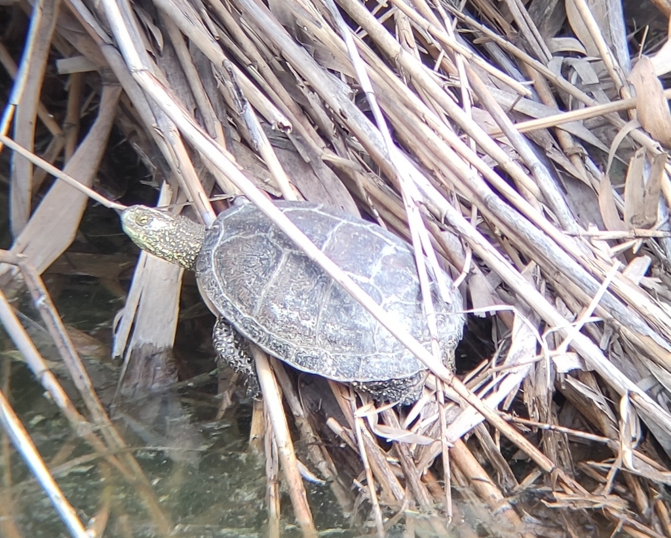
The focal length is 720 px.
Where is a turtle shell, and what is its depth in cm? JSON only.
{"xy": [316, 300], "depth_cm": 38.2}
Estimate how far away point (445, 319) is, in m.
0.38
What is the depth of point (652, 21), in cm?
48.8
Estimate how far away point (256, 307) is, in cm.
38.9
